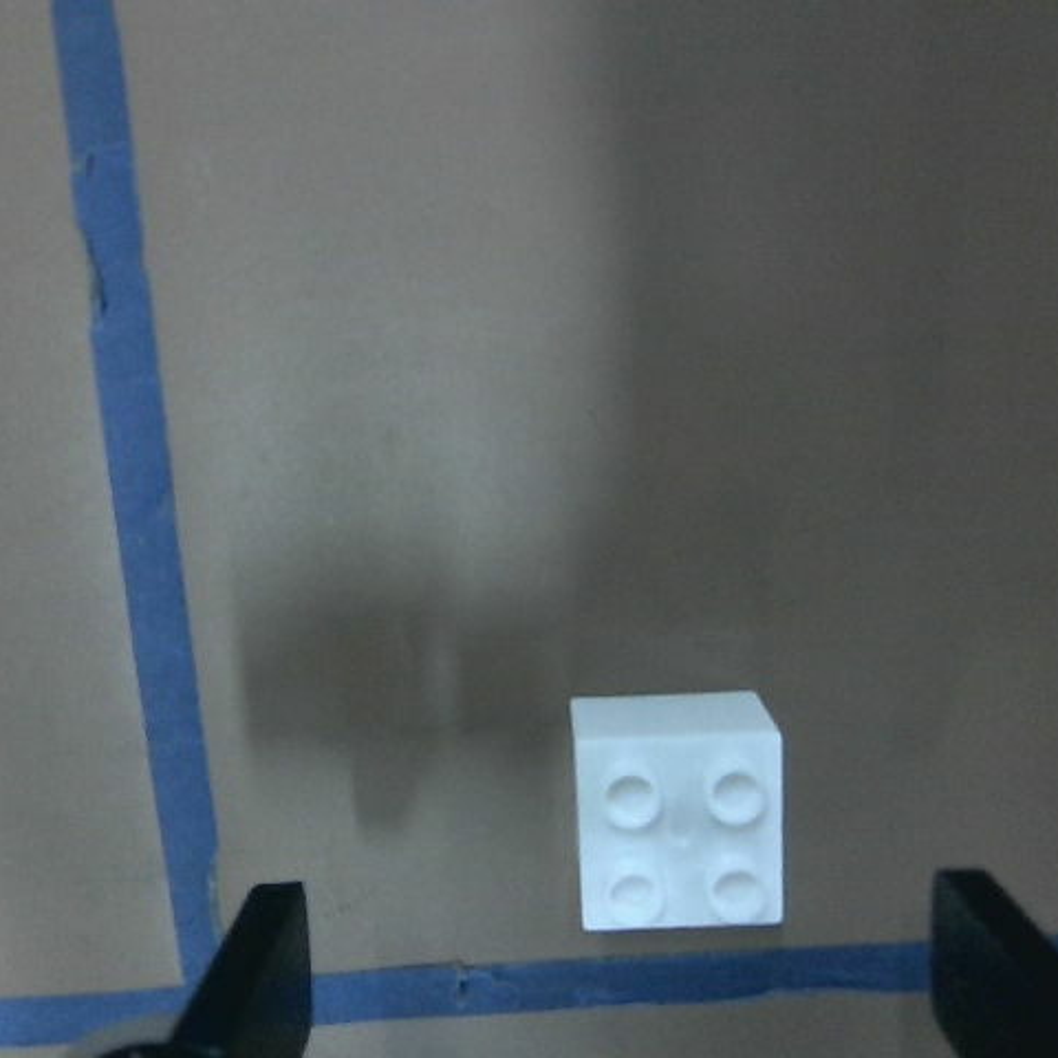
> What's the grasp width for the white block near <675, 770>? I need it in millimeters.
31 millimeters
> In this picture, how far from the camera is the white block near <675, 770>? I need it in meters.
0.159 meters
